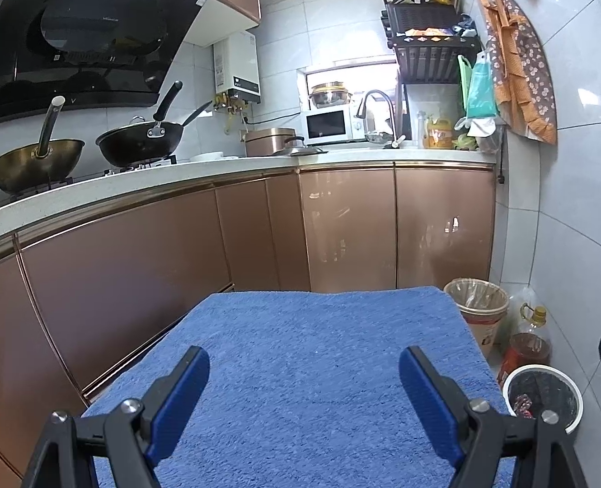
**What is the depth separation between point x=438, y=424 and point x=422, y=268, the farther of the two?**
roughly 42.8 inches

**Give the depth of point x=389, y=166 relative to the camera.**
roughly 42.9 inches

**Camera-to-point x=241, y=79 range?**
roughly 57.8 inches

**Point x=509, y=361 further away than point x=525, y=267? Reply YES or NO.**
NO

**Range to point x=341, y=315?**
roughly 19.9 inches

